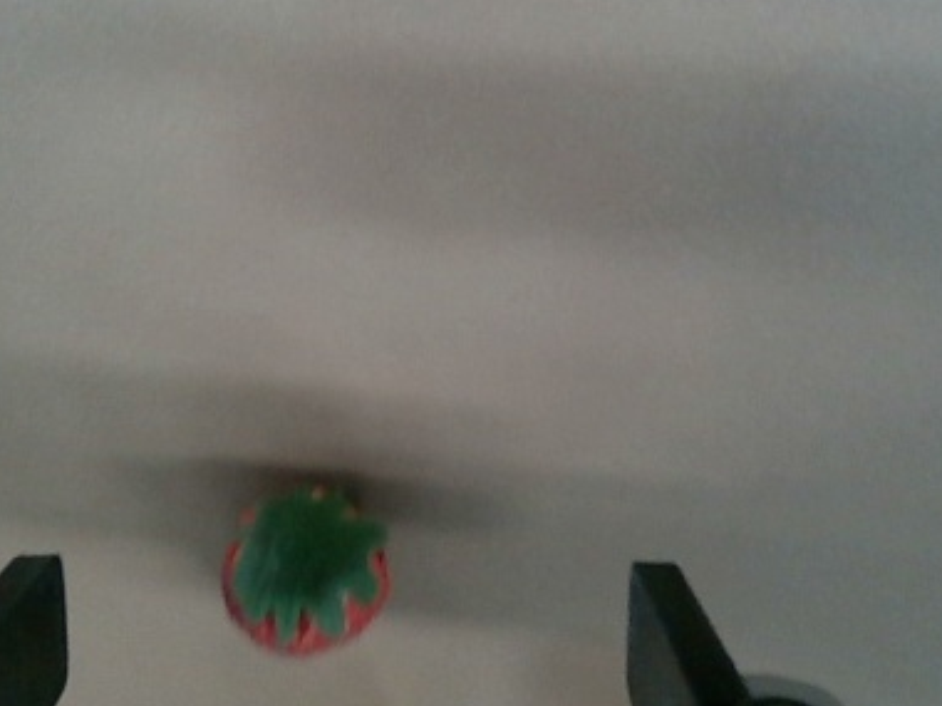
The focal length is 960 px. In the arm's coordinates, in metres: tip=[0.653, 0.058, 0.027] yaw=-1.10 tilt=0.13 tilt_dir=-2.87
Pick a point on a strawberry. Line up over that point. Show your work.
Strawberry: pixel (306, 578)
Where the gripper would land: (360, 560)
Gap right in the picture ≈ -0.010 m
Gap up in the picture ≈ -0.002 m
Picture right, in the arm's axes = (cos(yaw), sin(yaw)) = (cos(-1.10), sin(-1.10)) = (0.454, -0.891)
Picture up, in the arm's axes = (-sin(yaw), cos(yaw)) = (0.891, 0.454)
Move = gap right × picture right + gap up × picture up = -0.010 × (0.454, -0.891) + (-0.002) × (0.891, 0.454) = (-0.006, 0.008) m
New position = tip + move = (0.653, 0.058) + (-0.006, 0.008) = (0.647, 0.066) m
Length of the move = √((-0.006)² + 0.008²) = 0.010 m
Lined up before moving (within 0.02 m)? 0.010 < 0.02, so yes
